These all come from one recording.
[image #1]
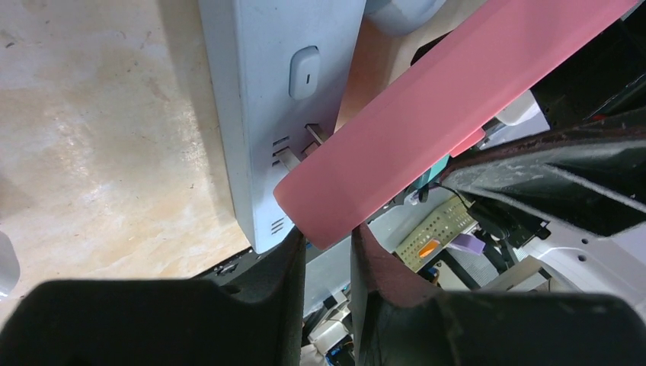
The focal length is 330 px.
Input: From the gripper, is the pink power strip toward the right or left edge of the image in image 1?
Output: Right.
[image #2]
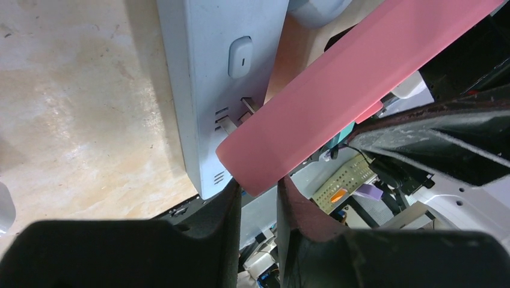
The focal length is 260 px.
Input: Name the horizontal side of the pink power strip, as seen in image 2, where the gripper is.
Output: Left.
